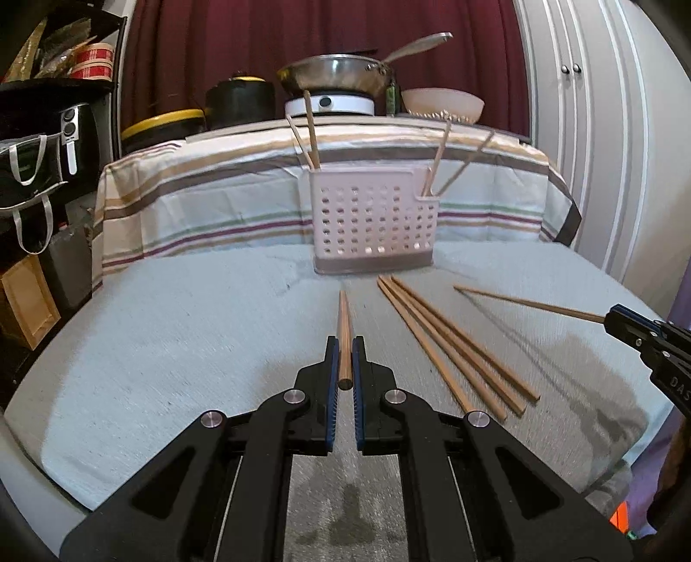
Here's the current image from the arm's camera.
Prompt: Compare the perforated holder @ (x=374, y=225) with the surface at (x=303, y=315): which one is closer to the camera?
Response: the surface at (x=303, y=315)

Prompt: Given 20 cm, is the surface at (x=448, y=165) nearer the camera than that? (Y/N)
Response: N

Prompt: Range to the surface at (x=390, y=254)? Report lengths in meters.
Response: 0.382 m

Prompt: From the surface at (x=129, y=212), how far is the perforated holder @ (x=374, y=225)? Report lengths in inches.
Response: 26.4 in

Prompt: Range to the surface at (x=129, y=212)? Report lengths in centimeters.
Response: 53.7 cm

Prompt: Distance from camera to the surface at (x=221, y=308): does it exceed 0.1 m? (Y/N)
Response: Y

